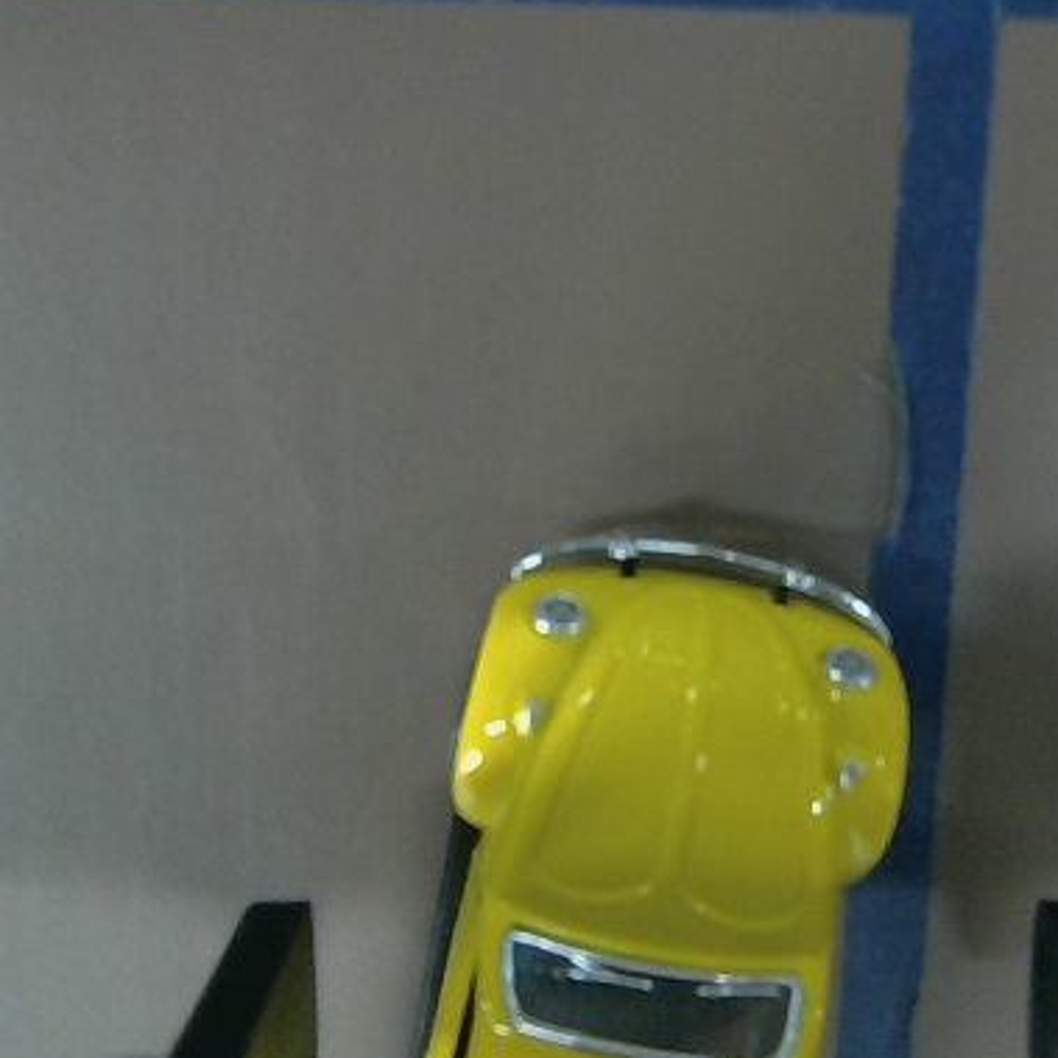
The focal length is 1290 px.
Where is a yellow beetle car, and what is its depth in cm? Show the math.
Pixel: (679, 766)
Edges: (477, 831), (841, 890)
Apparent size = sqrt((841 - 477)^2 + (890 - 831)^2) = 369 px
True size ≈ 3.7 cm
Distance = focal length * true size / apparent size = 1290 * 3.7 / 369 = 12.9 cm
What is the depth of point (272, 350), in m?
0.15
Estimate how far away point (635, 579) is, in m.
0.14
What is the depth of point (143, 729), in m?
0.16
